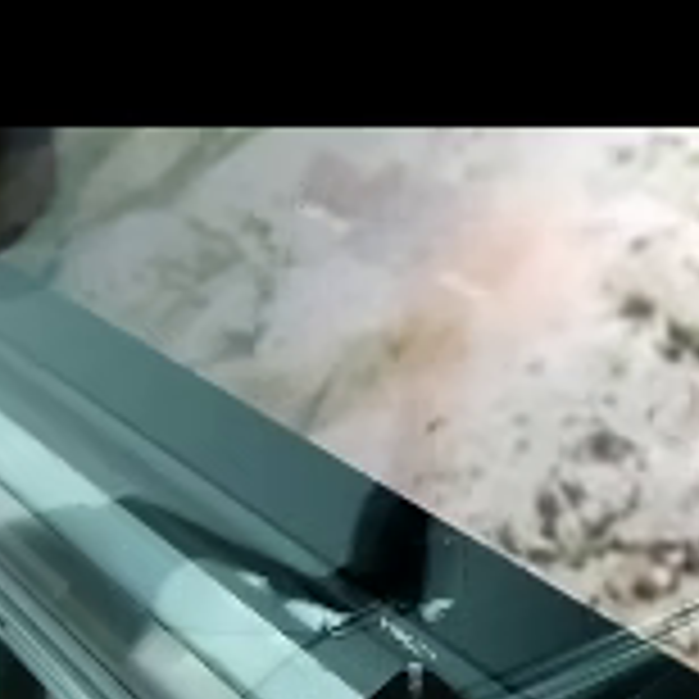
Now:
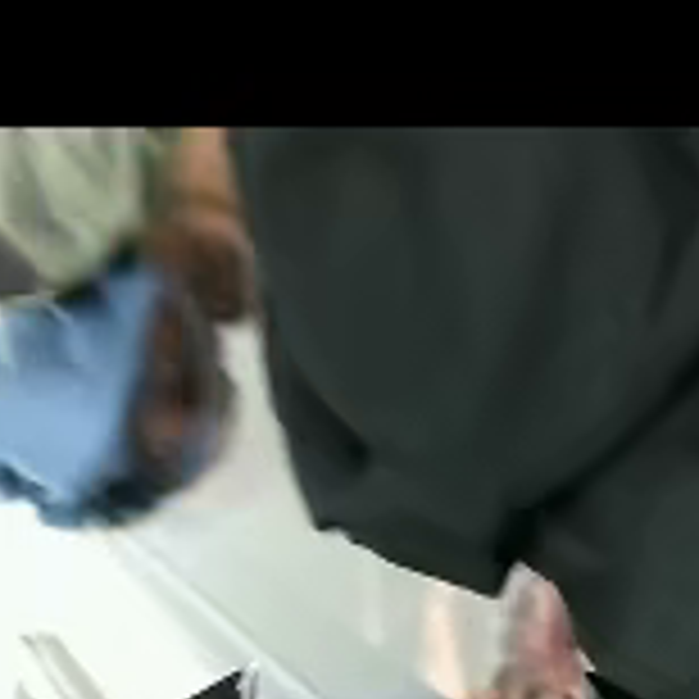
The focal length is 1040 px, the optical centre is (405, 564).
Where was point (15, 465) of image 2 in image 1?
out of view
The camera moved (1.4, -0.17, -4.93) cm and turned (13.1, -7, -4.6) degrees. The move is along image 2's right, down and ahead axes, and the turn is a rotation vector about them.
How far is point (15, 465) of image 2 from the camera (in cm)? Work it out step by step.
In image 1: out of view, so can't triangulate
Depth ≈ 69.6 cm
